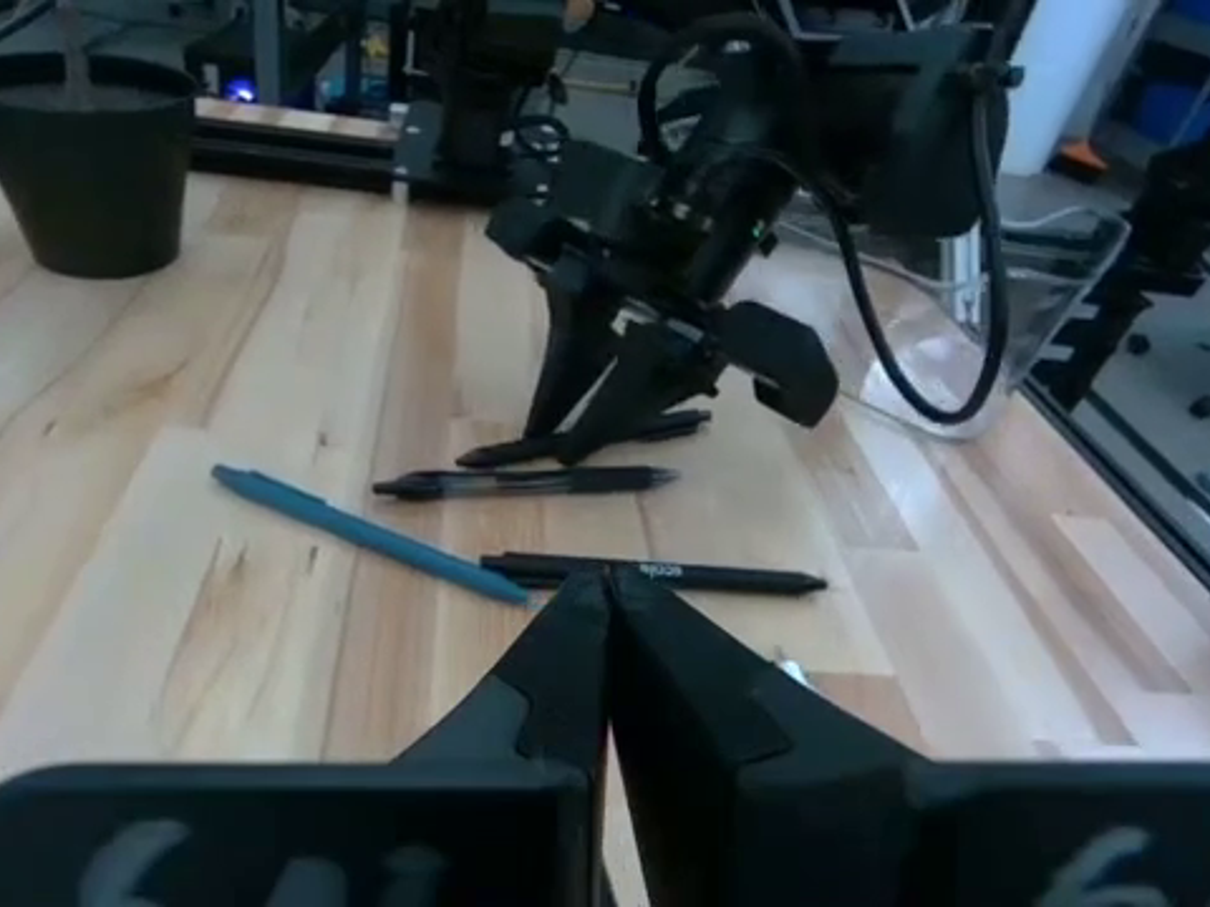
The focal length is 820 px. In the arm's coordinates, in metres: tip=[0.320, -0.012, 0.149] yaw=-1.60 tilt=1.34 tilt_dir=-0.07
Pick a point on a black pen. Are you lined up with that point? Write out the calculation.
Black pen: at (419, 487)
Where the gripper would land, going straight down: below the picture
Gap right in the picture ≈ -0.037 m
Gap up in the picture ≈ 0.210 m
Picture right, in the arm's axes = (cos(yaw), sin(yaw)) = (cos(-1.60), sin(-1.60)) = (-0.029, -1.000)
Picture up, in the arm's axes = (-sin(yaw), cos(yaw)) = (1.000, -0.029)
Move = gap right * picture right + gap up * picture up = -0.037 * (-0.029, -1.000) + 0.210 * (1.000, -0.029) = (0.211, 0.031) m
New position = tip + move = (0.320, -0.012) + (0.211, 0.031) = (0.531, 0.019) m
Distance to move = sqrt(0.211^2 + 0.031^2) = 0.213 m
Lined up (within 0.02 m)? 0.213 >= 0.02, so no
